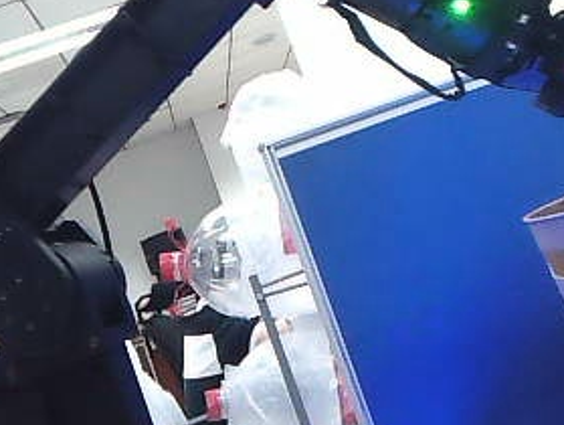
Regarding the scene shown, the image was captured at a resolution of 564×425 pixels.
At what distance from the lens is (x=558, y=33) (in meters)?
0.497

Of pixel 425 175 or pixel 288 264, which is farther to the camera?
pixel 288 264

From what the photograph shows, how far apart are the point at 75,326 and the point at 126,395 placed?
0.165 ft

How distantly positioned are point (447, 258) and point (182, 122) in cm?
442.6

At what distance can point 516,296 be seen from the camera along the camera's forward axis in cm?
92.0

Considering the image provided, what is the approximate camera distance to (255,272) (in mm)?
1905

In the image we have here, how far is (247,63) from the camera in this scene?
537.9cm

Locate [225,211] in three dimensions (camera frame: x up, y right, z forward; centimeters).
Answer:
(0.2, -12.3, 200.0)

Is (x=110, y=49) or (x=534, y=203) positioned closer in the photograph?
(x=110, y=49)

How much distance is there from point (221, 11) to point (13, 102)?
18.132ft

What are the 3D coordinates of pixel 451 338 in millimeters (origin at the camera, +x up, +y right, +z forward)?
(-120, 163, 909)

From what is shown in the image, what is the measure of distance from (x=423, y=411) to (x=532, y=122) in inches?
12.06

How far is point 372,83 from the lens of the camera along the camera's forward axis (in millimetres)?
2197

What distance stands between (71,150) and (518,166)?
545 millimetres

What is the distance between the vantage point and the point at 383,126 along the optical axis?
92.1 cm

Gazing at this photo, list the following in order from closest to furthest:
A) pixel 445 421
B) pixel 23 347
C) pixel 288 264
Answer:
pixel 23 347 → pixel 445 421 → pixel 288 264

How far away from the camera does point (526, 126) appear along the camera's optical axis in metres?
0.939

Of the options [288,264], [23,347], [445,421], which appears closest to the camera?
[23,347]

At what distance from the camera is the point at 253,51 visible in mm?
5325

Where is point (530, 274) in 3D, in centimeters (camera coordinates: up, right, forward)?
(-5.9, 24.4, 92.4)

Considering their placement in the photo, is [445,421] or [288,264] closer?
[445,421]

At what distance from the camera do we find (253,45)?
17.328 feet

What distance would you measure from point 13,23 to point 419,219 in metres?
4.038
